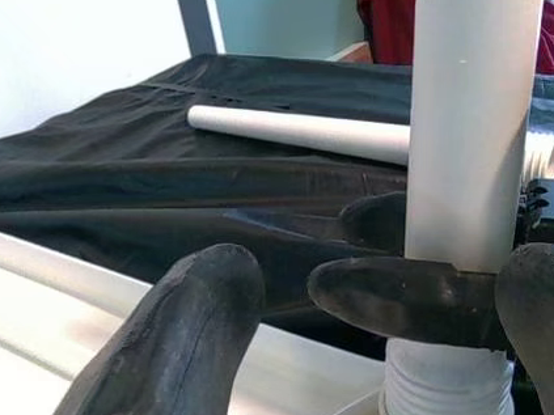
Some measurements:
the spot at x=197, y=114 or the spot at x=301, y=145 in front ... spot at x=301, y=145
farthest of the spot at x=134, y=393 and the spot at x=143, y=46 ... spot at x=143, y=46
the spot at x=424, y=34 camera range (cm) ... 13.7
the spot at x=71, y=105 camera distance (cm) ... 75.9
real distance the spot at x=424, y=34 to the spot at x=143, y=46 (cm) ... 77.4
straight-line distance the spot at x=461, y=38 to the spot at x=301, y=145 (cm) ... 32.6
the spot at x=134, y=393 ↔ the spot at x=71, y=105 distance (cm) ... 76.0
depth reading for the spot at x=461, y=38 (cm) ... 13.2
